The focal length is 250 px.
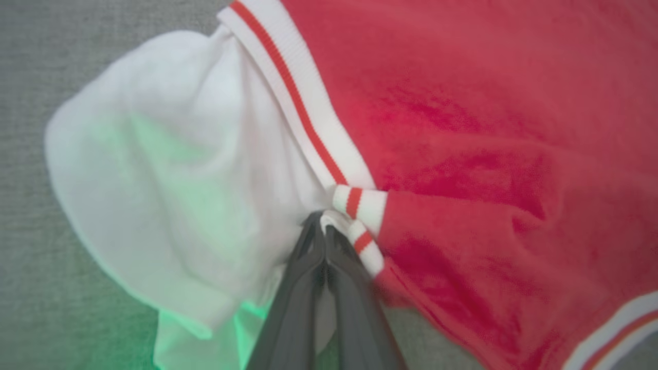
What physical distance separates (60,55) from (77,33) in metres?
0.010

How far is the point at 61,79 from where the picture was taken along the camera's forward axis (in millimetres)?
83

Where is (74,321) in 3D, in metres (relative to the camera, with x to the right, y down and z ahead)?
(-0.078, 0.044, 0.072)

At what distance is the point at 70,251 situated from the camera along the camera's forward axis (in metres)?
0.075

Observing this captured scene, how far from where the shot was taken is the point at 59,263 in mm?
74

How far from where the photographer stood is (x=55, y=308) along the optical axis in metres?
0.072

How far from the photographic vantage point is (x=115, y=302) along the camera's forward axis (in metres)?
0.074

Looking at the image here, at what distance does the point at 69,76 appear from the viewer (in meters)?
0.083

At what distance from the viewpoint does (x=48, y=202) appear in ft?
0.247

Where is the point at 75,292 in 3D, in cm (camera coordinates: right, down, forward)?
(-7.8, 3.5, 7.4)

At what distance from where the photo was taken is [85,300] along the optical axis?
0.241 feet

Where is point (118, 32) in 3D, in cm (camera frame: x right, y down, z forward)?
(-7.7, -5.4, 8.9)

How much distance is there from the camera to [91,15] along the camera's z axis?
0.089 m
